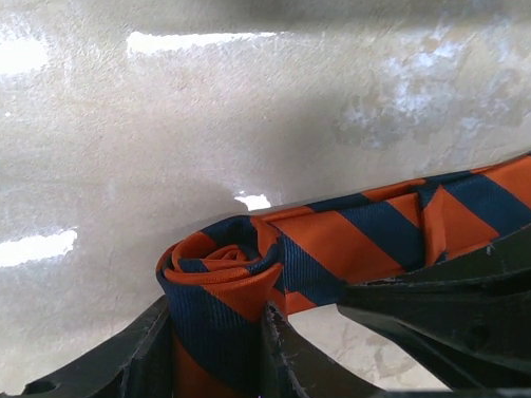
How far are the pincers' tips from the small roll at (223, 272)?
1.2 in
